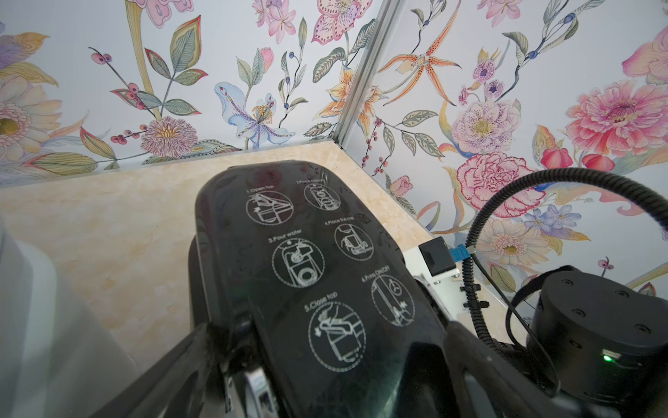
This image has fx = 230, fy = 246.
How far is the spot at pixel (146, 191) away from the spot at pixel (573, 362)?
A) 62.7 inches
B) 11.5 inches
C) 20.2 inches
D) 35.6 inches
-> C
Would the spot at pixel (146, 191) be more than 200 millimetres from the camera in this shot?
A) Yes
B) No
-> A
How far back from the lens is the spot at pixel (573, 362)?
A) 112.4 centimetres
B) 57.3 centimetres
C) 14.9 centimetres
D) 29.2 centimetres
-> C
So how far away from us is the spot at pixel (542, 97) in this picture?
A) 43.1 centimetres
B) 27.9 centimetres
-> A
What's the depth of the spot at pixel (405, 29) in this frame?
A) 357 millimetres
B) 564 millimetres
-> B
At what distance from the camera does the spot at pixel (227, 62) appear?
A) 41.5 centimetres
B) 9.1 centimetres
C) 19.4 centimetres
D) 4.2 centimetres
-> A
